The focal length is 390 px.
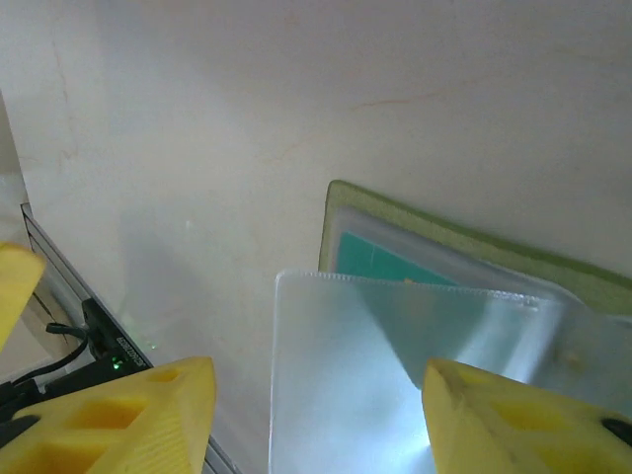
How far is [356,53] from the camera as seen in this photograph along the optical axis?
0.357 ft

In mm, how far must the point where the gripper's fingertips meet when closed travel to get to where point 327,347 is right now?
22

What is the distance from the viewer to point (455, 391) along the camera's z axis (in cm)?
7.4

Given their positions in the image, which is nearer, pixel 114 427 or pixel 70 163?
pixel 114 427

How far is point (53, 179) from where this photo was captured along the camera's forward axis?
1.198 feet

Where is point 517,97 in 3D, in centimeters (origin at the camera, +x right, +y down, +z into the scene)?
(4.5, -3.1, 8.5)

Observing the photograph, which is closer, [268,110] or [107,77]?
[268,110]

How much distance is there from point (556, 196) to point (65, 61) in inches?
11.98

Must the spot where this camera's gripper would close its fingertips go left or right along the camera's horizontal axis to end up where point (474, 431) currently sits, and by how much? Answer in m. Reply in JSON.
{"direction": "right", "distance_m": 0.026}

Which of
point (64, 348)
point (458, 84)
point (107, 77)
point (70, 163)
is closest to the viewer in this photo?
point (458, 84)

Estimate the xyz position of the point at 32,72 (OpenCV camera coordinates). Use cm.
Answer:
(-23.2, -13.6, 31.6)

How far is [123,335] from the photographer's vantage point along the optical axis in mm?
359

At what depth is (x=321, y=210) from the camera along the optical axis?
136 millimetres

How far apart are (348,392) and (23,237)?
58.0 centimetres

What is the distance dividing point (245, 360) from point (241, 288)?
0.046m

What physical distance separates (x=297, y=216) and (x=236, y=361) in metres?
0.110

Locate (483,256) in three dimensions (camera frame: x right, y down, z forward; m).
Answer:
(0.042, 0.005, 0.096)

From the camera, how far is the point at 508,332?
3.71 inches

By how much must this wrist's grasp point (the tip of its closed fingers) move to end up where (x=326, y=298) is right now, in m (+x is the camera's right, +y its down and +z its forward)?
(0.002, -0.016, 0.017)

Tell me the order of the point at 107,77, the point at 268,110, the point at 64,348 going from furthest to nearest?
the point at 64,348 > the point at 107,77 > the point at 268,110

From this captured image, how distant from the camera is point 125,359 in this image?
342mm

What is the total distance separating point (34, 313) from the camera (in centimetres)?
47.9

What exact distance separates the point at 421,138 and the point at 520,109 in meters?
0.025

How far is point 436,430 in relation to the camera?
8.4cm

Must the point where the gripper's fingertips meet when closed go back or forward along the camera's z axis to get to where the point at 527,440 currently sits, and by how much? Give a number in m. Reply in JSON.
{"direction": "back", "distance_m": 0.035}

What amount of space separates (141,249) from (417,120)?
0.220 metres

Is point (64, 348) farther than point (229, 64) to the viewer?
Yes
